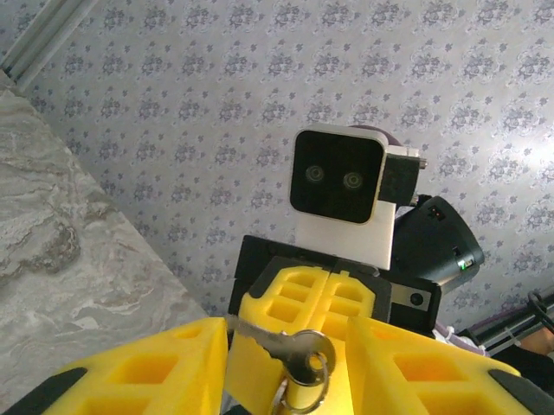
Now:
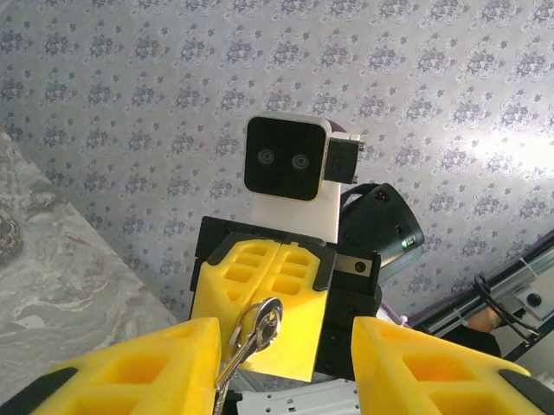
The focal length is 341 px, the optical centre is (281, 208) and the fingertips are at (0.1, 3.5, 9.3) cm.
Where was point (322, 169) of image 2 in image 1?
[377, 189]
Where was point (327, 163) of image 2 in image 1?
[383, 182]
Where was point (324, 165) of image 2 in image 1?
[379, 184]
